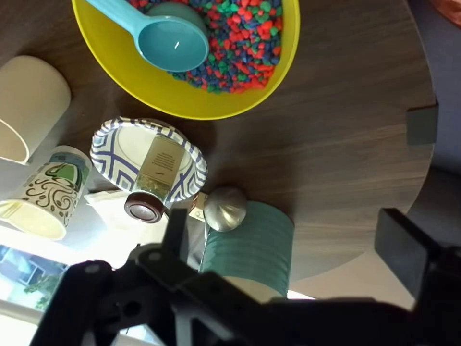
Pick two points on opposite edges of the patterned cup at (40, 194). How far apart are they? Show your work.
Physical span ≈ 12.8 cm
Edges: (25, 231), (60, 146)
Apparent span = sqrt((60 - 25)^2 + (231 - 146)^2) = 92 px
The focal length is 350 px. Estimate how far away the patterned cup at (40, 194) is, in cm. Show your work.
Depth = focal length * physical span / apparent span = 350 * 12.8 / 92 = 48.7 cm
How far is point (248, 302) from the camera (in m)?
0.087
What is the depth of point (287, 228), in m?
0.522
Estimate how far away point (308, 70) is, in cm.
34.1
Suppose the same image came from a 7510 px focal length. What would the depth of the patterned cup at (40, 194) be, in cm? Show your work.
Depth = focal length * physical span / apparent span = 7510 * 12.8 / 92 = 1044.9 cm
